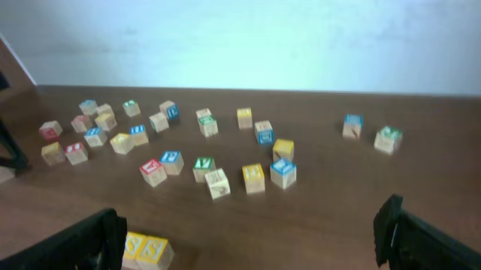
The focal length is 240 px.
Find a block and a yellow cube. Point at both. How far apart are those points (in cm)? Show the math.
Block: at (282, 168), depth ≈ 38.3 cm
Yellow cube: at (282, 151), depth ≈ 41.7 cm
Difference across the image ≈ 2.6 cm
Depth difference = 41.7 − 38.3 = 3.4 cm
Total distance = √(difference across the image² + depth difference²) = √(2.6² + 3.4²) = 4.3 cm
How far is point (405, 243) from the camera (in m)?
0.077
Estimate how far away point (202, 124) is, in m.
0.519
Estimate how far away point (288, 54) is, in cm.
61.3
